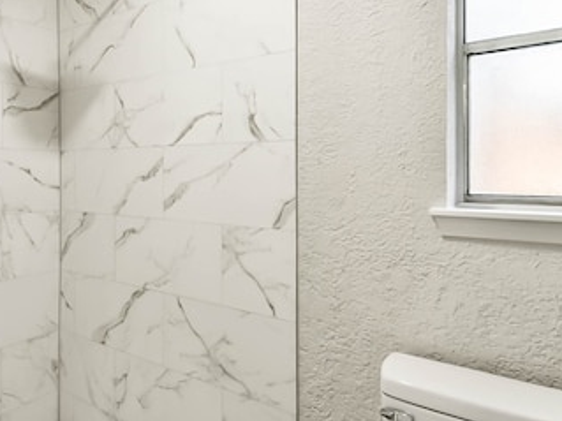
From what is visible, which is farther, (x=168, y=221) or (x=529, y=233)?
(x=168, y=221)

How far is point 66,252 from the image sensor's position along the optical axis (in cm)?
189

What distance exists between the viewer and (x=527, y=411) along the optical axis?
3.29 feet

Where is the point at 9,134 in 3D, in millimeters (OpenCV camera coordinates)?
(-1134, -316, 1668)

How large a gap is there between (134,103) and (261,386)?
3.61ft

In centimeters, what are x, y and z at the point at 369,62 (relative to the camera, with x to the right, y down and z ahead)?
(23, -41, 119)

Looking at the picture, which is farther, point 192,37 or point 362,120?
point 192,37

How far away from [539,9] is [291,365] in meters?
1.18

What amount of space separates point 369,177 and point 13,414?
1.73m

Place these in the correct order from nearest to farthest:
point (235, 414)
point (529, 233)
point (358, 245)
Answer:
point (529, 233)
point (358, 245)
point (235, 414)

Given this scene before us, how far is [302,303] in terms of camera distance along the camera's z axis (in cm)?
136

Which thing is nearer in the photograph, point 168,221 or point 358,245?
point 358,245

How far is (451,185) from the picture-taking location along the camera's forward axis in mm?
1173

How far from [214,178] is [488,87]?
0.84 m

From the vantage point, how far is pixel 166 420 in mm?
1650

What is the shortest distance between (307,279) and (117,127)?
0.96 metres

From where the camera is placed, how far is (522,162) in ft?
3.98

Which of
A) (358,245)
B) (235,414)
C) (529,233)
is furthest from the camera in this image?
(235,414)

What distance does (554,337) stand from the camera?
3.56 feet

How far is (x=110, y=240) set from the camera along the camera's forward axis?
1731 millimetres

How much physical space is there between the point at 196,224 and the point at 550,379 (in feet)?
3.36

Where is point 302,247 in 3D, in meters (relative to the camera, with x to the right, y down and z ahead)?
(0.05, 0.10, 1.34)

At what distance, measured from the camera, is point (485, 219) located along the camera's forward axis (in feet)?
3.60
